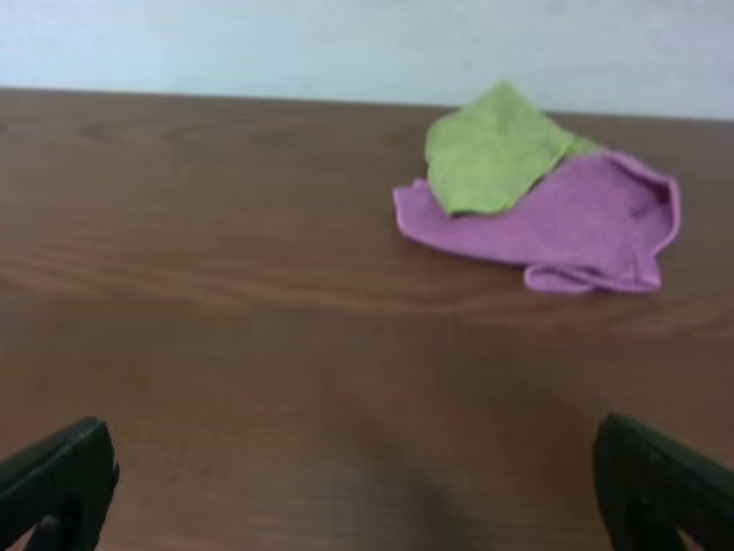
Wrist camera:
Query: Could you estimate how far the yellow-green cloth at pixel (497, 144) is from the camera?
Result: Around 0.442 m.
Query: Is the purple cloth at pixel (586, 230) located on the left relative to the gripper in this image?
Result: no
Query: How far to the left or right of where the gripper is pointing is the yellow-green cloth at pixel (497, 144)?
Result: Probably 0.133 m right.
Query: how far do I still have to push forward to be even with the purple cloth at pixel (586, 230)
Result: Approx. 0.249 m.
